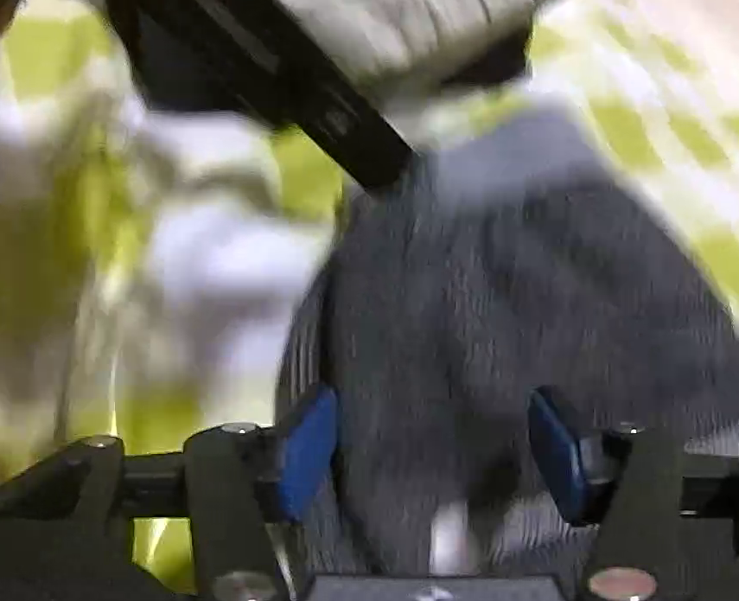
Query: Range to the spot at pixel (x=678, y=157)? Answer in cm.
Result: 38.7 centimeters
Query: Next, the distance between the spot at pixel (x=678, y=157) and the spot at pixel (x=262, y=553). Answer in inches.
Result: 16.0 inches
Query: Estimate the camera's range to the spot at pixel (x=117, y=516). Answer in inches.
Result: 3.0 inches
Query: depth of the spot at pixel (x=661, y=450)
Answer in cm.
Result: 8.6 centimeters
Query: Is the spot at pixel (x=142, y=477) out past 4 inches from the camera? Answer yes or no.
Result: no
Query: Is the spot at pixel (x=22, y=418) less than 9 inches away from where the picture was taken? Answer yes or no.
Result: yes
